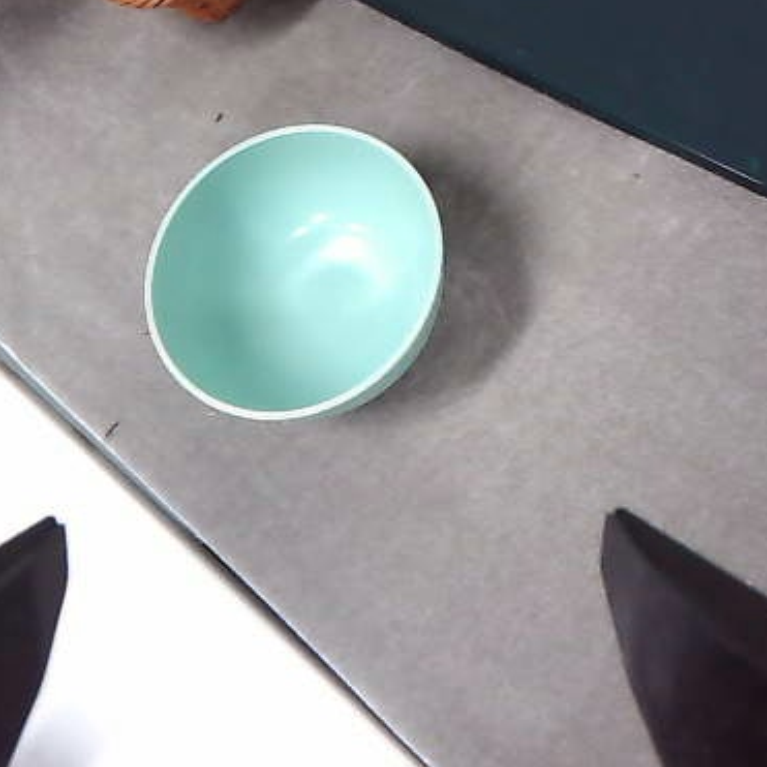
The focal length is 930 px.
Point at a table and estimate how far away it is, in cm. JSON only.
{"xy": [652, 383], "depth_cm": 35.0}
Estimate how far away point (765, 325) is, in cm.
34.3
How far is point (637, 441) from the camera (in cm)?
34.5
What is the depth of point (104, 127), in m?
0.477
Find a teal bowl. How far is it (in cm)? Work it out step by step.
Location: (294, 273)
Opposite edges: (293, 127), (293, 418)
Size in pixels = 418 − 127 = 291 px
True size ≈ 11.7 cm
Depth = focal length × true size / size in pixels = 930 × 11.7 / 291 = 37.4 cm
